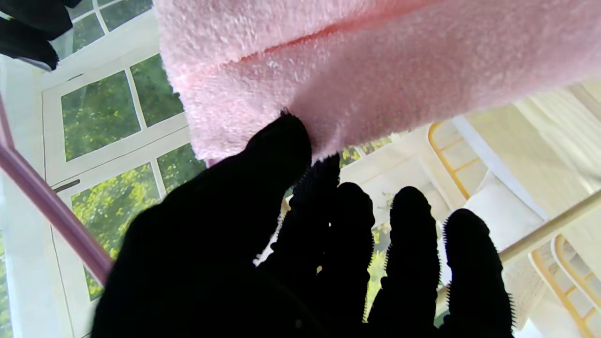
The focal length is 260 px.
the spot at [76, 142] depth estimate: 591 mm
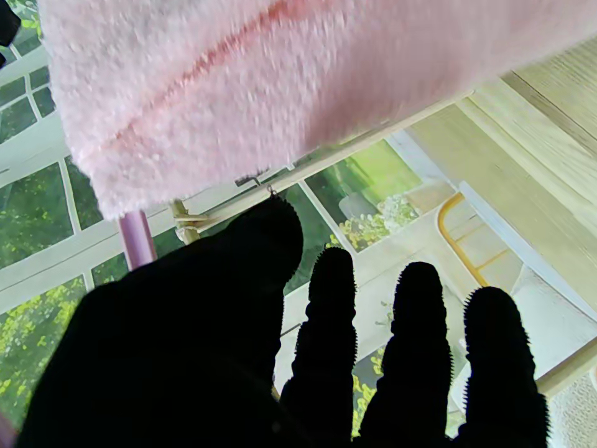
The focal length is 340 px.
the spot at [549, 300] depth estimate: 504 mm
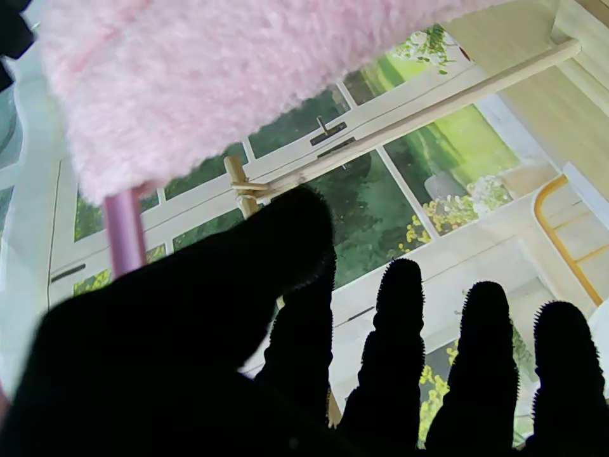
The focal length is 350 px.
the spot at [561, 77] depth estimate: 323 mm
